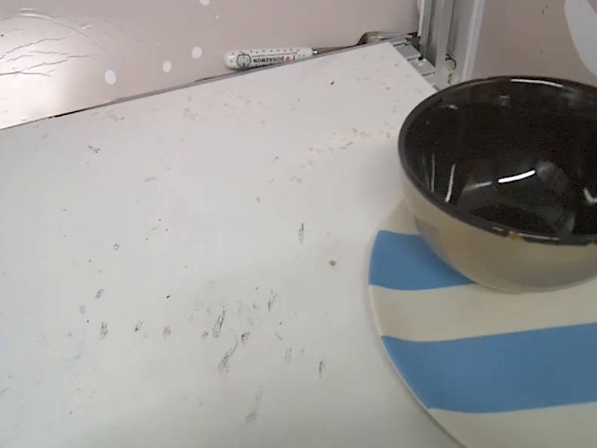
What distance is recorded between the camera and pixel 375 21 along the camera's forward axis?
51.1cm

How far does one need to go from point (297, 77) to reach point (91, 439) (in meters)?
0.305

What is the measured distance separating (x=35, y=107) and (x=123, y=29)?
0.325 feet

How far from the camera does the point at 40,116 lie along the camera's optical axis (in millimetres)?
442

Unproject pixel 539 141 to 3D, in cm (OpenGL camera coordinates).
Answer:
(11.5, 3.6, -25.9)

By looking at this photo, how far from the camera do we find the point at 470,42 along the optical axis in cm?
46.8

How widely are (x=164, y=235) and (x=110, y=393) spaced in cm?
9.9

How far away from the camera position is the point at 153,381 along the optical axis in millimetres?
228

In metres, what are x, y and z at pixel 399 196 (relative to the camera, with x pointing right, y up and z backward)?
(0.060, 0.014, -0.313)

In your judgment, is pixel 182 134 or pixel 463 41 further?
pixel 463 41

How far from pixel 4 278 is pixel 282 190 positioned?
0.559ft

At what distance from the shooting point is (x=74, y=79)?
44.4cm

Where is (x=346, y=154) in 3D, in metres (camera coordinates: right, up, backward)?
(0.031, 0.041, -0.346)

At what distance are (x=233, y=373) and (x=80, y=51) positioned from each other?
0.330 m

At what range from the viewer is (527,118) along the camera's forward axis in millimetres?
262

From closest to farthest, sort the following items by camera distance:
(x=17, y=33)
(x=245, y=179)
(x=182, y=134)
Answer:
1. (x=245, y=179)
2. (x=182, y=134)
3. (x=17, y=33)

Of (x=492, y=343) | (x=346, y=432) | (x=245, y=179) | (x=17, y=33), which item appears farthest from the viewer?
(x=17, y=33)

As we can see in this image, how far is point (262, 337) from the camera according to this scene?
0.244 m

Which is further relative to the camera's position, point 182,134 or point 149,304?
point 182,134

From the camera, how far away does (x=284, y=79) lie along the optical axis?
42.6 centimetres

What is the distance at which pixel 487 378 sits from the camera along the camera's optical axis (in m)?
0.216

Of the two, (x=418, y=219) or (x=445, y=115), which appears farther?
(x=445, y=115)

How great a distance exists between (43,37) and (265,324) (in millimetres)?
326
